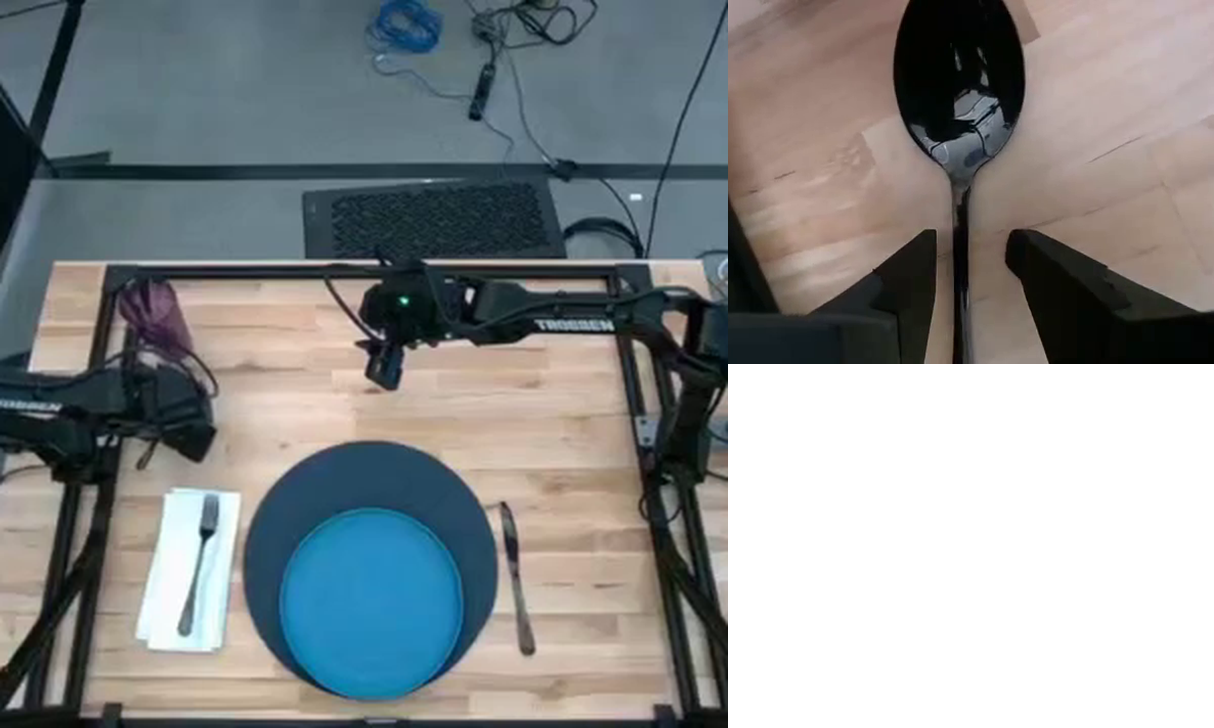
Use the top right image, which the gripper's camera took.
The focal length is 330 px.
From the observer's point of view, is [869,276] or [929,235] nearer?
[869,276]

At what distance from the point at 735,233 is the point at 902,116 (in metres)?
0.08

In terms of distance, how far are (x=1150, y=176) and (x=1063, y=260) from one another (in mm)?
50

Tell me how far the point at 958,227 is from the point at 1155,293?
61 millimetres

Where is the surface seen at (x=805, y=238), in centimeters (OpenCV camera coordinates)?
(-6.1, 2.1, 11.7)

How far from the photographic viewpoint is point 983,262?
11.3cm

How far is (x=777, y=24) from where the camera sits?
0.371 feet

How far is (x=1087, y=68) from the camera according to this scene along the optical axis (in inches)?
4.24

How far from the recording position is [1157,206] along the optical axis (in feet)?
0.36

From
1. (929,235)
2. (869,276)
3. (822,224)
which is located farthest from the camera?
(822,224)

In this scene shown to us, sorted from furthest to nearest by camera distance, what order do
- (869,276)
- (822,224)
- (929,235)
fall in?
1. (822,224)
2. (929,235)
3. (869,276)

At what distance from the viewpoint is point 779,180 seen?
116mm

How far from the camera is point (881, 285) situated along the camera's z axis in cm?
6.5

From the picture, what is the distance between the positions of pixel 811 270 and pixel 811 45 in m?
0.08

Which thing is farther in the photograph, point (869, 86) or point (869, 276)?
point (869, 86)

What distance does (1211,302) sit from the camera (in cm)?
10.9

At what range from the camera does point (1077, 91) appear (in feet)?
0.35

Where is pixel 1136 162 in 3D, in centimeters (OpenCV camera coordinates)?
(5.2, -0.6, 10.8)

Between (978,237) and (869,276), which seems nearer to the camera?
(869,276)

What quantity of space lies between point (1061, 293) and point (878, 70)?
0.09 metres

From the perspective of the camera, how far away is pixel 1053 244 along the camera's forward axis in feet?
0.29

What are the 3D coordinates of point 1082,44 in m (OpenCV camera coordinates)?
(0.035, -0.044, 0.107)

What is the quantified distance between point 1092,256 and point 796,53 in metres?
0.12
